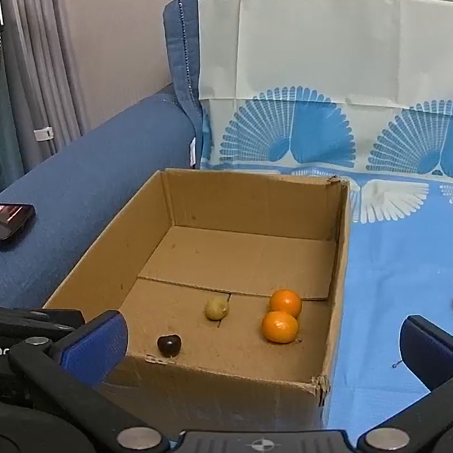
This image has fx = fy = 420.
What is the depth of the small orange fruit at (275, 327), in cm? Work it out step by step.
Physical span ≈ 4.1 cm
Opposite edges: (261, 327), (298, 327)
Apparent span = 298 − 261 = 37 px
Distance = focal length × physical span / apparent span = 420 × 4.1 / 37 = 46.5 cm
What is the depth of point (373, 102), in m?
0.765
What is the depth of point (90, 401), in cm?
6.7
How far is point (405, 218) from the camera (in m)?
0.703
